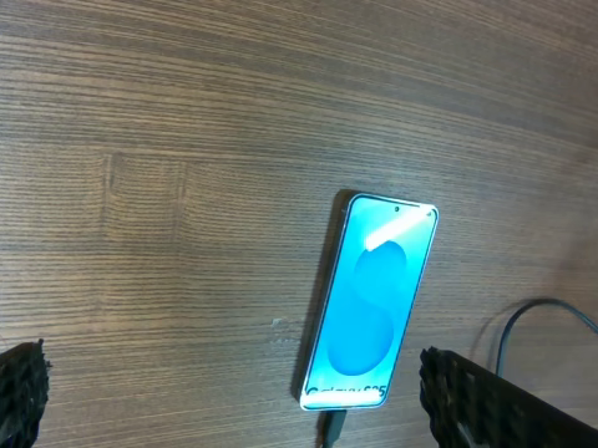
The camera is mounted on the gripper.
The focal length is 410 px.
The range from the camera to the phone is 10.0 in.
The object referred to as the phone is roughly 5.7 in long.
